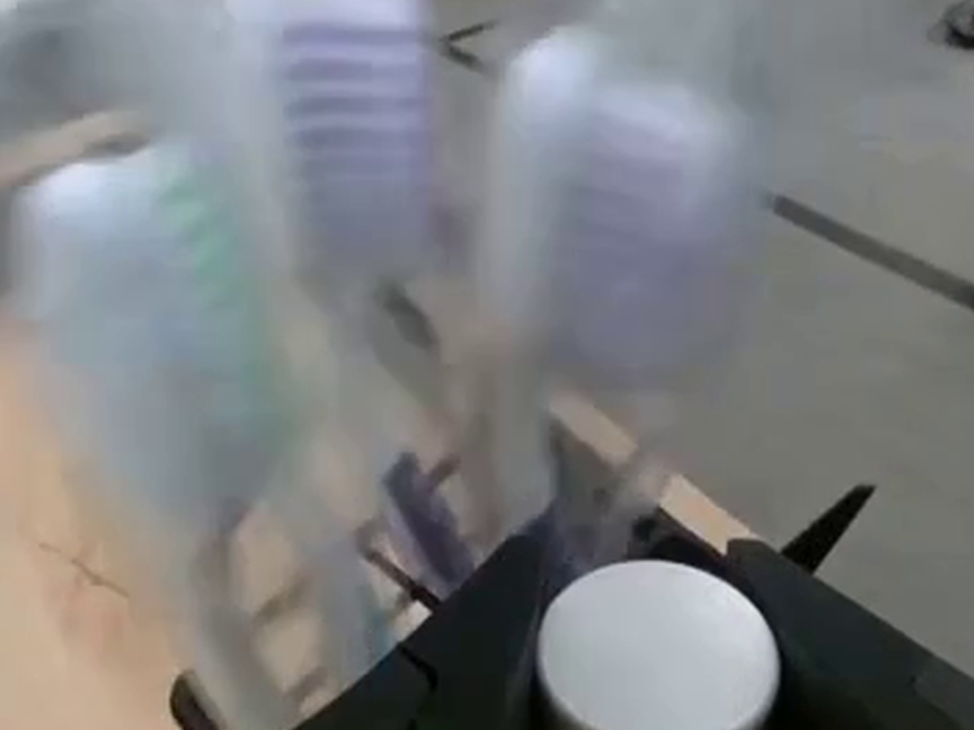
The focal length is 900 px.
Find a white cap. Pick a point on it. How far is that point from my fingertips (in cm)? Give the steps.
Where the fingertips would meet: pixel (637, 574), depth: about 10.9 cm
White cap: pixel (656, 650), depth: about 8.1 cm
Ahead = object depth - fingertip depth = 8.1 - 10.9 = -2.8 cm
Right of the fingertips: about -0.1 cm
Down from the fingertips: about 0.2 cm
Straight-line distance = sqrt(ahead^2 + right^2 + down^2) = sqrt((-2.8)^2 + (-0.1)^2 + 0.2^2) = 2.8 cm
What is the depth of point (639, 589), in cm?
8.7
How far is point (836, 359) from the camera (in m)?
1.678
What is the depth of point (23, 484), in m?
0.315
